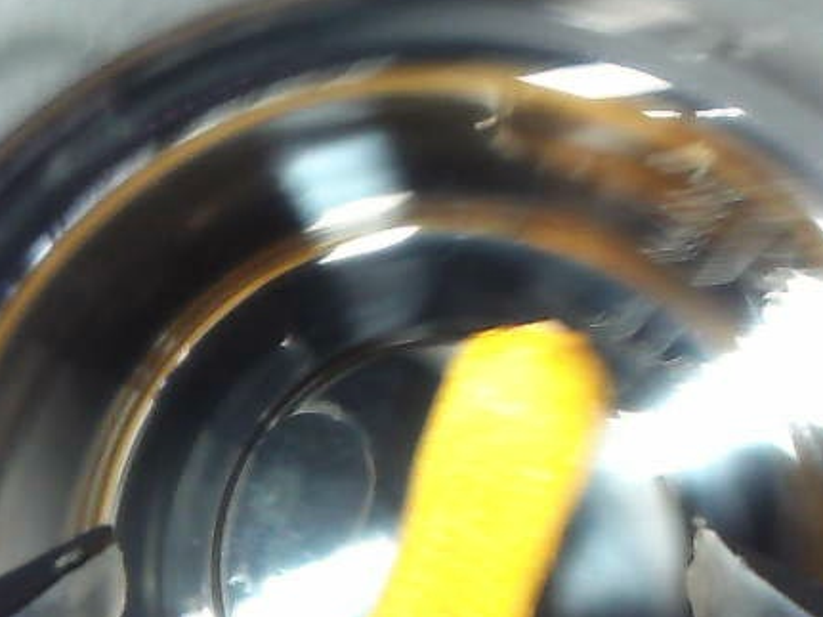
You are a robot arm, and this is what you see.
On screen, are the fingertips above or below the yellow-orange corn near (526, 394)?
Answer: Below.
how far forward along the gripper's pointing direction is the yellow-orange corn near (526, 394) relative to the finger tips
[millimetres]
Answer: Approximately 69 mm.
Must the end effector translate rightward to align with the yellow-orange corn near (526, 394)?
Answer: Yes.
